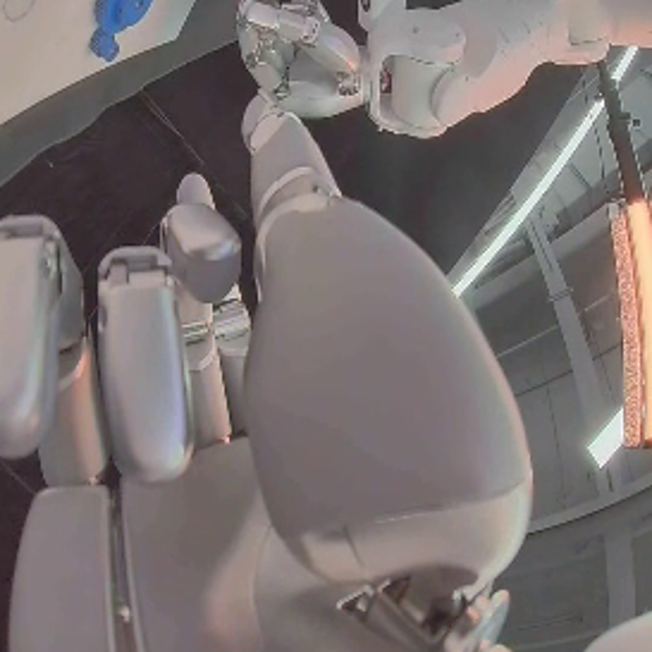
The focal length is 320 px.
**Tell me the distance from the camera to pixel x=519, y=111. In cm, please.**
107.1 centimeters

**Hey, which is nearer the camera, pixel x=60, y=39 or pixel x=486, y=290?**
pixel x=60, y=39

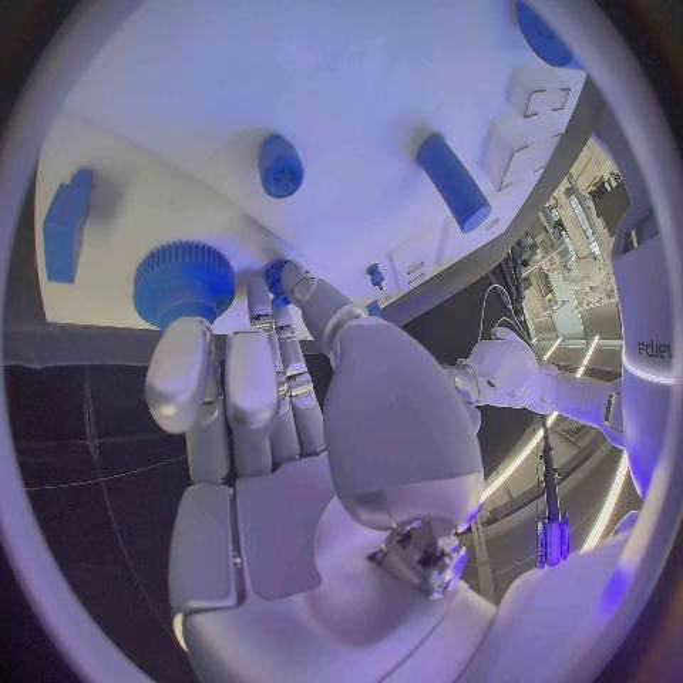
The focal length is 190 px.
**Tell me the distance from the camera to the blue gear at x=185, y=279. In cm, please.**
7.6 centimeters

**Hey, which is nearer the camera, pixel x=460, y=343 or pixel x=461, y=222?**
pixel x=461, y=222

